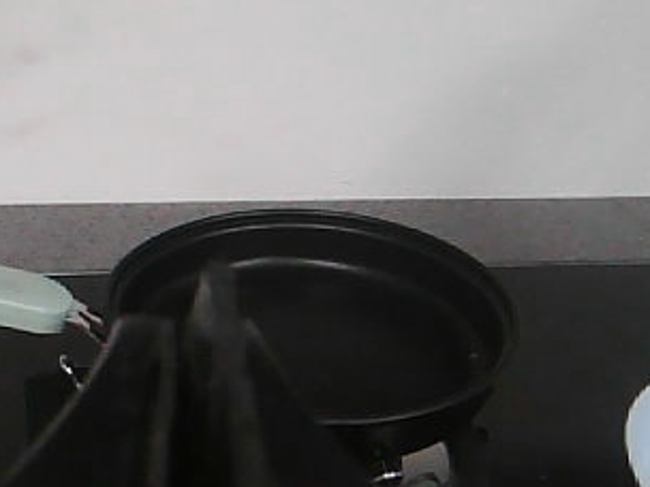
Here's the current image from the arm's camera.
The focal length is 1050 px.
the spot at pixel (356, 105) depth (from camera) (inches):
27.4
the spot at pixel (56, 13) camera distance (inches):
24.5
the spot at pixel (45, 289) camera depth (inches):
15.3
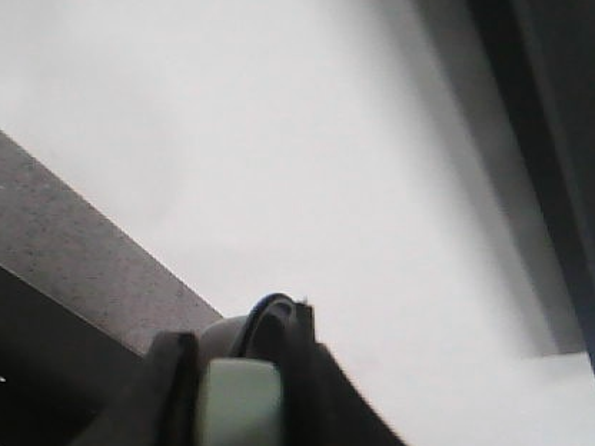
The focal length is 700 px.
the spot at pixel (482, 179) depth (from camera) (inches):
21.6
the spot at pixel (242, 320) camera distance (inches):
7.2
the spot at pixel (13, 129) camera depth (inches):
18.7
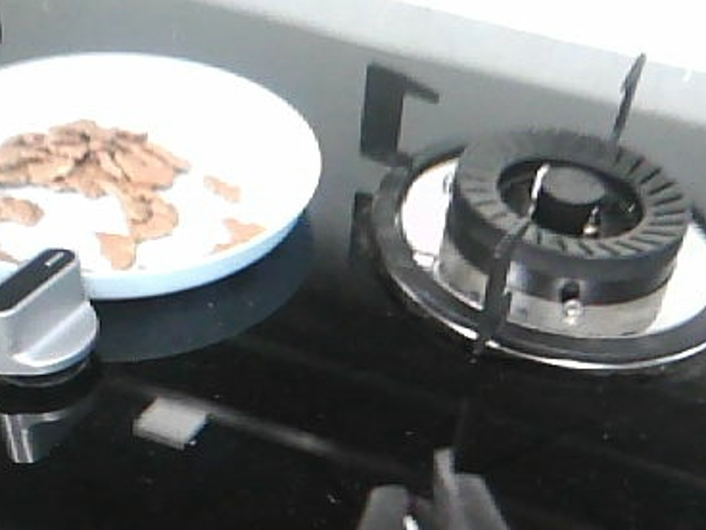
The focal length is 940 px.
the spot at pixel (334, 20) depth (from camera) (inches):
25.9
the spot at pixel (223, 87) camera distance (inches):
19.9
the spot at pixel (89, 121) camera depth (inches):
18.4
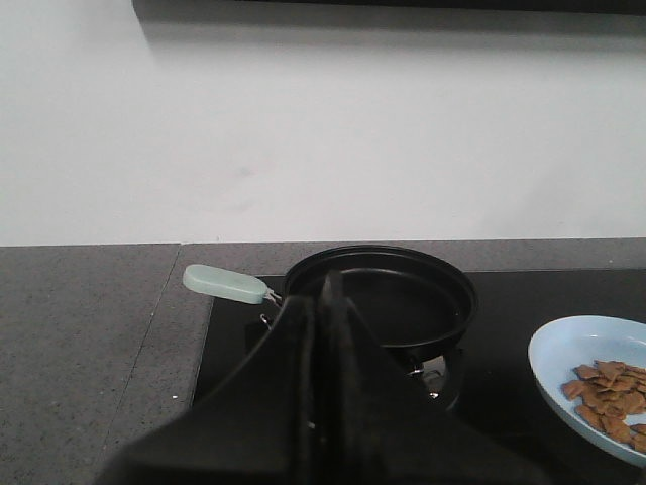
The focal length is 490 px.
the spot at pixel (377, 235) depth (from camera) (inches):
28.2
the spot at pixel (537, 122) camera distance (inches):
26.1
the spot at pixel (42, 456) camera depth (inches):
14.4
